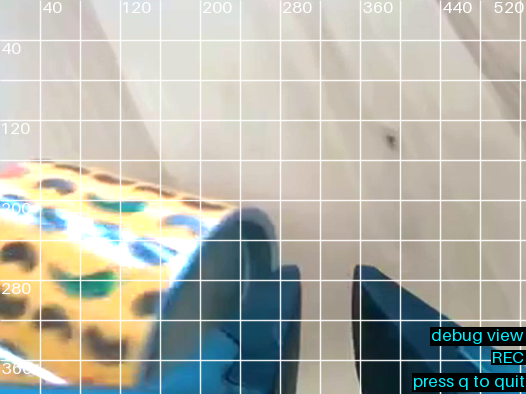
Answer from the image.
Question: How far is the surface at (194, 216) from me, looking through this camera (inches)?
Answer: 4.1 in

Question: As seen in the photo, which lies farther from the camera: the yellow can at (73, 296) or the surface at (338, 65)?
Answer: The surface at (338, 65)

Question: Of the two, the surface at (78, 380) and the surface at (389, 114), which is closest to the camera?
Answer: The surface at (78, 380)

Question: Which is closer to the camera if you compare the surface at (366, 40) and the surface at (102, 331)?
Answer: The surface at (102, 331)

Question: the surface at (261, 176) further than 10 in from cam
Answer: No

